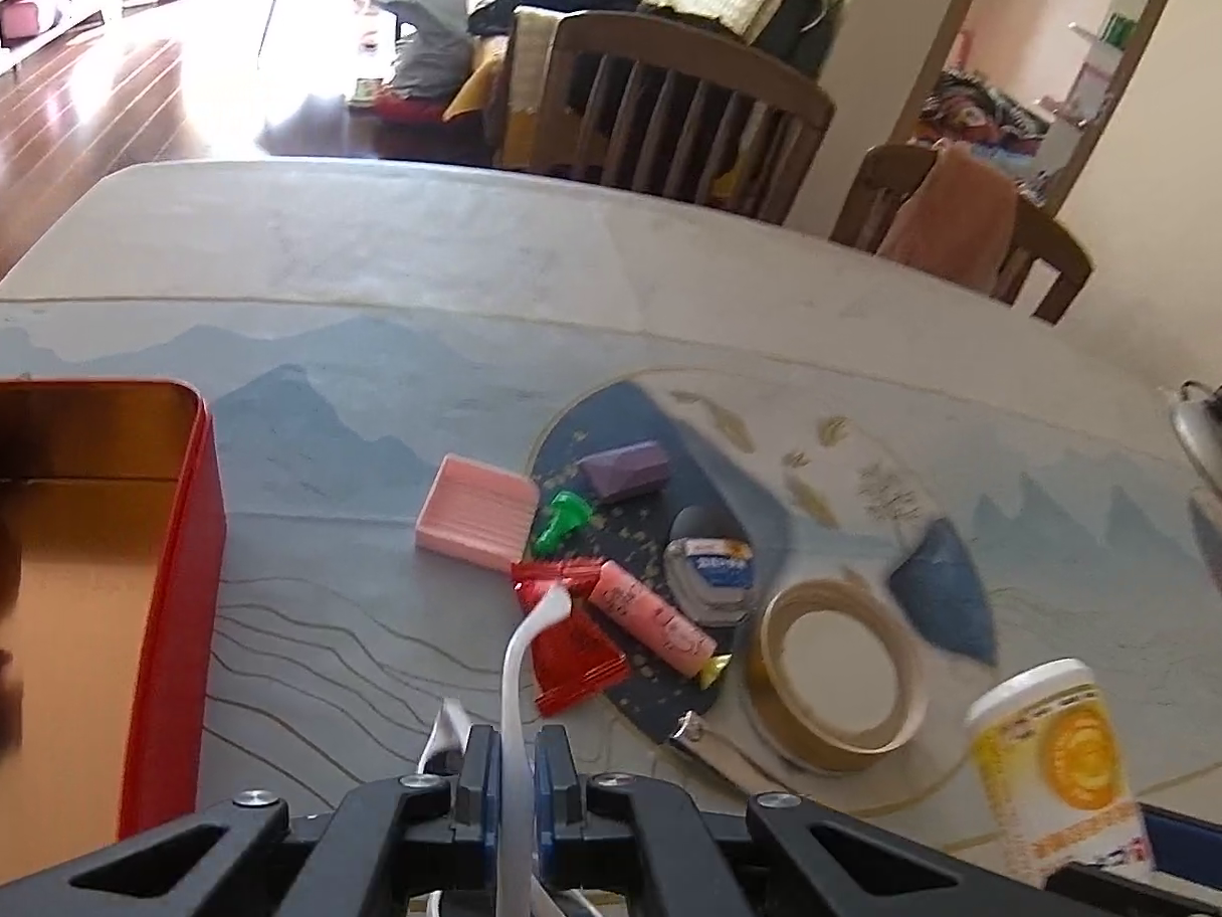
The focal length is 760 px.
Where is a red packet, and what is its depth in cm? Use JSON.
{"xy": [581, 663], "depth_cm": 25.5}
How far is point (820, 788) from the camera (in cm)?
25.7
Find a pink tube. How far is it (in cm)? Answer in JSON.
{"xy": [620, 594], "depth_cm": 27.5}
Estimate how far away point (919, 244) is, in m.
0.887
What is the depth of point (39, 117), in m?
2.048
